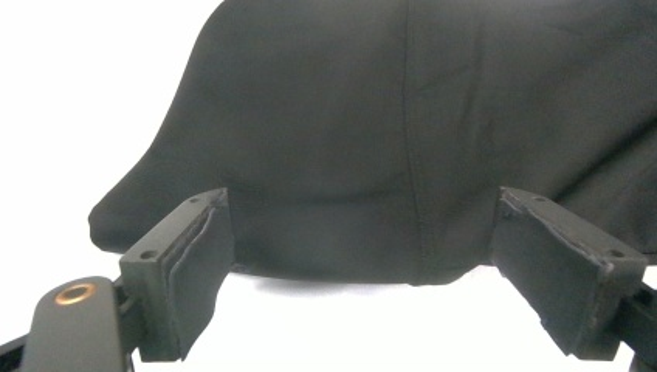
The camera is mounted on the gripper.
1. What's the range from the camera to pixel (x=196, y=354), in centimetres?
12.1 centimetres
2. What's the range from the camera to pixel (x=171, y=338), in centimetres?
6.8 centimetres
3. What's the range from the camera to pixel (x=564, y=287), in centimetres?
7.1 centimetres
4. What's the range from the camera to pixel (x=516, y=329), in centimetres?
13.3 centimetres
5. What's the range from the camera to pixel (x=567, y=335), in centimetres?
7.0 centimetres
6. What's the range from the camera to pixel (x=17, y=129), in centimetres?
15.5 centimetres
